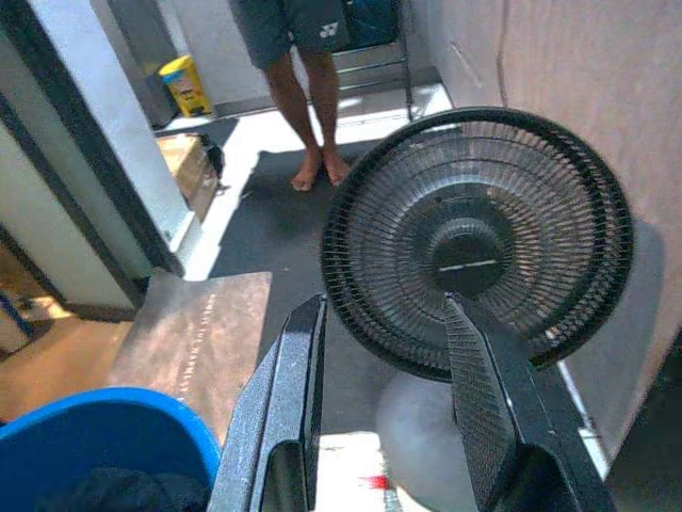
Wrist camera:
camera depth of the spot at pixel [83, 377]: 1133 mm
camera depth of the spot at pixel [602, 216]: 454 mm
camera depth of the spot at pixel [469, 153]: 450 mm
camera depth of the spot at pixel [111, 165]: 1096 mm
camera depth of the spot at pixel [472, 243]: 490 mm
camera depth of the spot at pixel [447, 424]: 829 mm
